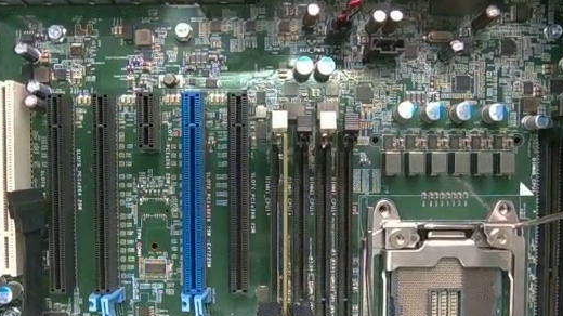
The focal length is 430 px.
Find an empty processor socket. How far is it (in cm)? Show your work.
Location: (445, 295)
Endpoints: (382, 293), (525, 293)
Size in the image = 525 − 382 = 143 px
Real size ≈ 6.8 cm
Depth = focal length × real size / size in the image = 430 × 6.8 / 143 = 20.4 cm
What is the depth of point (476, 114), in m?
0.20
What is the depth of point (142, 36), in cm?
19.5
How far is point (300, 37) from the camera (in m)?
0.20
